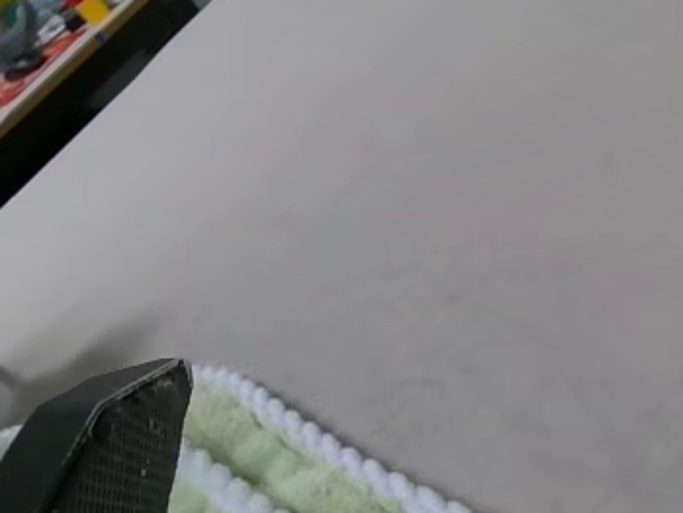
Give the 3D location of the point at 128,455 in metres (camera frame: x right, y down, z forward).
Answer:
(-0.022, 0.021, 0.080)

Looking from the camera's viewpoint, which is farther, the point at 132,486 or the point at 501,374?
the point at 501,374

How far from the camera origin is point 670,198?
0.642 feet

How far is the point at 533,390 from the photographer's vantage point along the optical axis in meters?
0.178

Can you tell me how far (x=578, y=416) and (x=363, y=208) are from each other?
136 mm

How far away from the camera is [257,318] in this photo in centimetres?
27.3

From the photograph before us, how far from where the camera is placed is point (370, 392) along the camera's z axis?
211 millimetres

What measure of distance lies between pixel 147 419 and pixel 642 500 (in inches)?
3.99

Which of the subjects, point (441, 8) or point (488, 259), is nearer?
point (488, 259)

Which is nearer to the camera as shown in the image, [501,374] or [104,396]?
[104,396]

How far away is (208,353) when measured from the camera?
276 mm

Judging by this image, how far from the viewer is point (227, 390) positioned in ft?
0.814

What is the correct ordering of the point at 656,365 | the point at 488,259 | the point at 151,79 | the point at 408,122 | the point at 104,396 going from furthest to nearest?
1. the point at 151,79
2. the point at 408,122
3. the point at 488,259
4. the point at 656,365
5. the point at 104,396

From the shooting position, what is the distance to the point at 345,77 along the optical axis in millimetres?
381

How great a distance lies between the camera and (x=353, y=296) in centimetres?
24.8

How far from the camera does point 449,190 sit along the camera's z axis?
0.259m

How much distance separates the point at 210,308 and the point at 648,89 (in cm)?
17.1

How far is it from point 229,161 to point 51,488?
33.6cm

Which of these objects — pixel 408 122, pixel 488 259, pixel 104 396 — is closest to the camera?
pixel 104 396

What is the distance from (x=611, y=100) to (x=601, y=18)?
2.11 inches

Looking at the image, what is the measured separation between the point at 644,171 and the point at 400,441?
3.88 inches

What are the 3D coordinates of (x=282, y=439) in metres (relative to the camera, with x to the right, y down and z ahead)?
(-0.016, 0.051, 0.212)

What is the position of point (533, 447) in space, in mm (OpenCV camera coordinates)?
(43, 42, 167)
